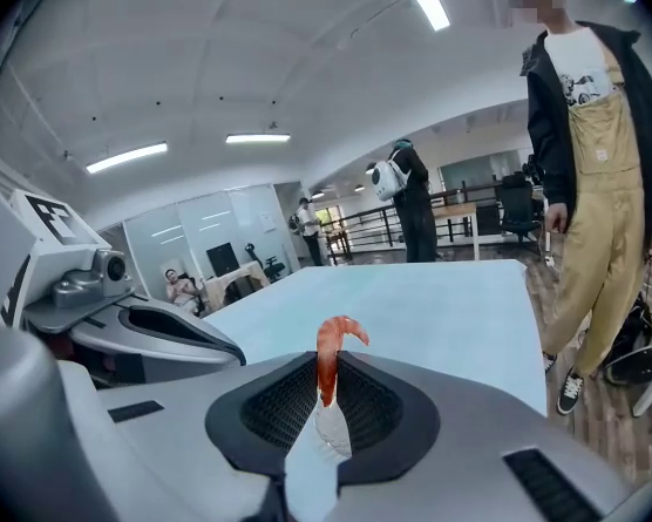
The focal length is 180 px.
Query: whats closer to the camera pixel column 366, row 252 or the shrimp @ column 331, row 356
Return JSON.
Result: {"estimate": "shrimp @ column 331, row 356"}
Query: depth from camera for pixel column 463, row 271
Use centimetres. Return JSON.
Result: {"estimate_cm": 50.1}
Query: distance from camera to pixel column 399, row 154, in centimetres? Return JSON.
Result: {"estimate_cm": 150.4}
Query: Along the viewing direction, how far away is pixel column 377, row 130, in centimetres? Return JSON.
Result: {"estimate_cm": 267.6}
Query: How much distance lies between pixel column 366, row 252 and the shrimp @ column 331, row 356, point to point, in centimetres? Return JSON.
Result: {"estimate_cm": 393.3}
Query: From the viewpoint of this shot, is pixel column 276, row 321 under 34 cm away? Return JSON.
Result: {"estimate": false}
